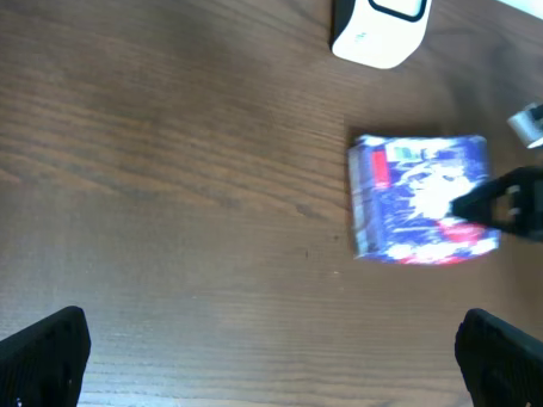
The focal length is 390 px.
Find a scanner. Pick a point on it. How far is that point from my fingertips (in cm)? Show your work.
Where the fingertips would meet: pixel (267, 330), depth ~ 9.5 cm
Scanner: pixel (381, 20), depth ~ 38.8 cm
Forward = object depth - fingertip depth = 38.8 - 9.5 = 29.3 cm
Right of the fingertips ~ 11.2 cm
Down from the fingertips ~ -20.7 cm
Distance = sqrt(forward**2 + right**2 + down**2) = sqrt(29.3**2 + 11.2**2 + (-20.7)**2) = 37.6 cm
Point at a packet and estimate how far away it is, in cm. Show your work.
Location: (418, 198)
Edges: (423, 137), (423, 264)
Size in pixels = 264 - 137 = 127 px
True size ~ 12.7 cm
Depth = focal length * true size / size in pixels = 390 * 12.7 / 127 = 39.0 cm
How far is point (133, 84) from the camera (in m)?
0.349
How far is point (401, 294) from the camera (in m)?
0.424
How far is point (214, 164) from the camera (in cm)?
36.7
